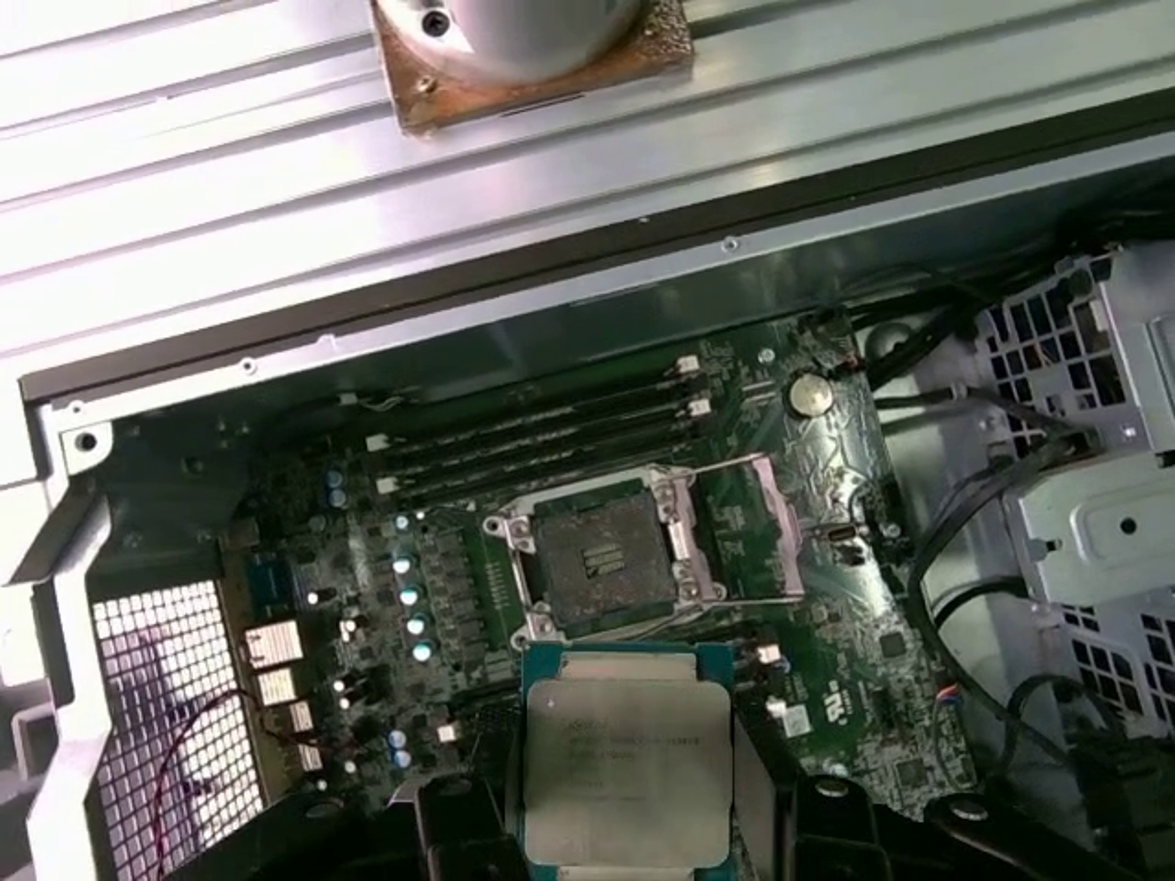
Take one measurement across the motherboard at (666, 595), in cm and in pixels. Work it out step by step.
Physical size ≈ 29.4 cm
Endpoints: (251, 659), (897, 560)
Apparent size = √((897 − 251)² + (659 − 560)²) = 654 px
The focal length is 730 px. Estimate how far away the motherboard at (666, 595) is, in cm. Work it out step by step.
Depth = focal length × physical size ÷ apparent size = 730 × 29.4 ÷ 654 = 32.8 cm
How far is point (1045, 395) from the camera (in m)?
0.317
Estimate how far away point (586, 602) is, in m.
0.339
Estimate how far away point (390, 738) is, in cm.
33.4
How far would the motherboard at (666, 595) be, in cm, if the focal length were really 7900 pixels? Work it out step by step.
Depth = focal length × physical size ÷ apparent size = 7900 × 29.4 ÷ 654 = 355.1 cm
